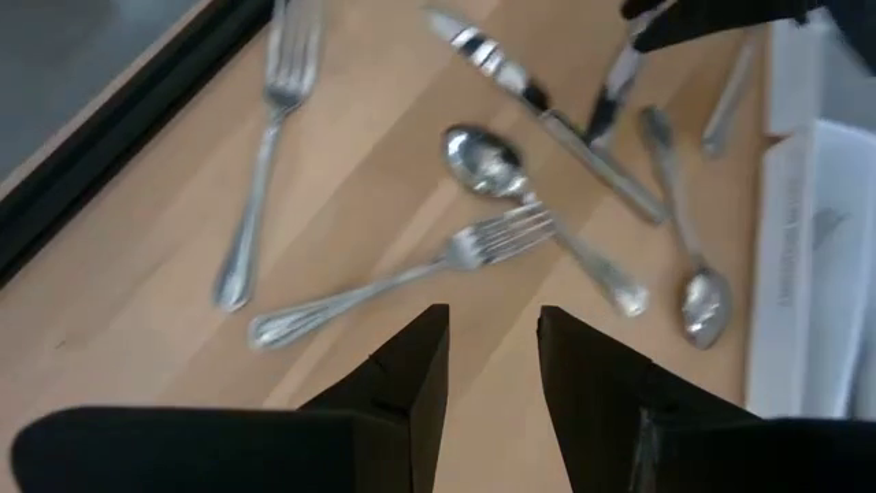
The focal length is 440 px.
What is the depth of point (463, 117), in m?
0.295
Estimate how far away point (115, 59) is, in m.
1.062
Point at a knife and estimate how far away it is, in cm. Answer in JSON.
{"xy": [470, 41], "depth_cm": 30.0}
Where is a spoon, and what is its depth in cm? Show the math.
Pixel: (706, 306)
Endpoints: (666, 116), (714, 342)
Apparent size = sqrt((714 - 666)^2 + (342 - 116)^2) = 231 px
Real size: about 16.9 cm
Distance from the camera = focal length * real size / apparent size = 440 * 16.9 / 231 = 32.2 cm
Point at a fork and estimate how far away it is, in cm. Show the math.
Pixel: (500, 237)
Endpoints: (249, 335), (549, 218)
Apparent size = sqrt((549 - 249)^2 + (335 - 218)^2) = 322 px
Real size: about 20.2 cm
Distance from the camera = focal length * real size / apparent size = 440 * 20.2 / 322 = 27.6 cm
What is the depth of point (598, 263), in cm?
30.4
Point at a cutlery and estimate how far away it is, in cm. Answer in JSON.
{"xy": [719, 123], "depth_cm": 33.5}
